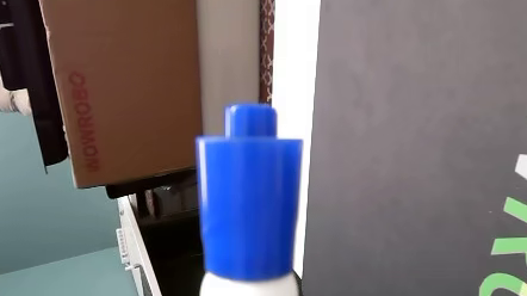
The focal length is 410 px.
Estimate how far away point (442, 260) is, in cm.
24.0
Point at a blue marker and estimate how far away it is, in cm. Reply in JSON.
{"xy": [249, 263], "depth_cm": 8.3}
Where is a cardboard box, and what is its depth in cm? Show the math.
Pixel: (118, 47)
Opposite edges: (50, 53), (197, 44)
Span in pixels = √((197 - 50)² + (53 - 44)²) = 147 px
Physical span ≈ 20.0 cm
Depth = focal length × physical span / span in pixels = 410 × 20.0 / 147 = 55.8 cm
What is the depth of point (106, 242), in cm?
263.7
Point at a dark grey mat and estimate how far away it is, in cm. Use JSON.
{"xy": [446, 106], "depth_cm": 22.1}
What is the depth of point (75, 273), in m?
2.397
